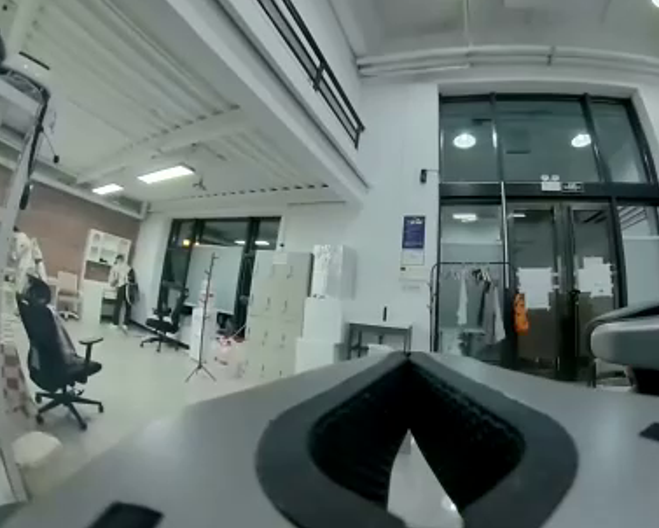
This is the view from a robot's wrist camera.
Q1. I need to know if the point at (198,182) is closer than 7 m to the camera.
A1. Yes

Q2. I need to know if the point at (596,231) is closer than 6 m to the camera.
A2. Yes

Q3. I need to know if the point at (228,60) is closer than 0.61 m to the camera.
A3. No

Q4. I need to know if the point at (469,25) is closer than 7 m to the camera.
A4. Yes

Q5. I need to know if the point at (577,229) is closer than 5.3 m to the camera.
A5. Yes

